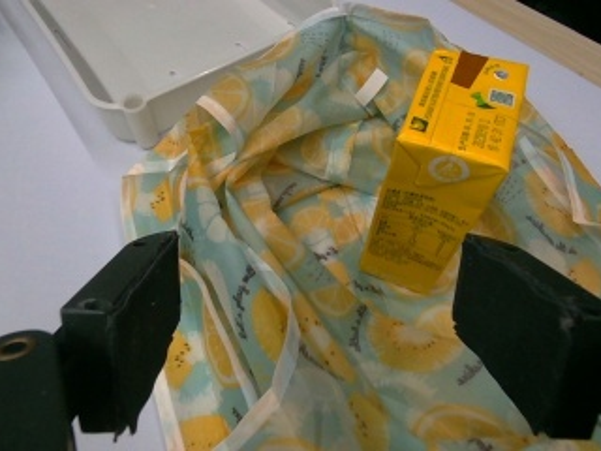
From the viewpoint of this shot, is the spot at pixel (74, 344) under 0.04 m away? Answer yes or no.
no
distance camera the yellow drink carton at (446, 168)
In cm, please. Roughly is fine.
16
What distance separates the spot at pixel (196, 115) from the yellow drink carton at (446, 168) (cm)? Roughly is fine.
13
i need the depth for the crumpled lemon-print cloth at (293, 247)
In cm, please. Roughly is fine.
20
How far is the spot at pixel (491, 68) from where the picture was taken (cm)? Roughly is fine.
18
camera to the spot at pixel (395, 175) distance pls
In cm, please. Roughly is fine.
17
